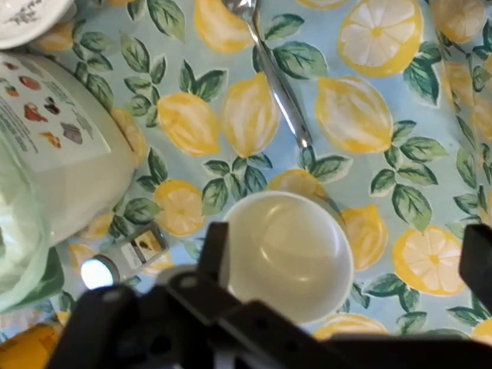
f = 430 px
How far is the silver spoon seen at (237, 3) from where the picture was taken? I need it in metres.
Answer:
0.428 metres.
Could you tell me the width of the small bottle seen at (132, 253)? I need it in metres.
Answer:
0.043 metres.
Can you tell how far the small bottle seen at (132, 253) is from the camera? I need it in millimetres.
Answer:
507 millimetres.
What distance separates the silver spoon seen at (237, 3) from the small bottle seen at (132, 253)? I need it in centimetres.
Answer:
30.0 centimetres.
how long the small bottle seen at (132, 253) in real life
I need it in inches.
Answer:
4.2 inches.
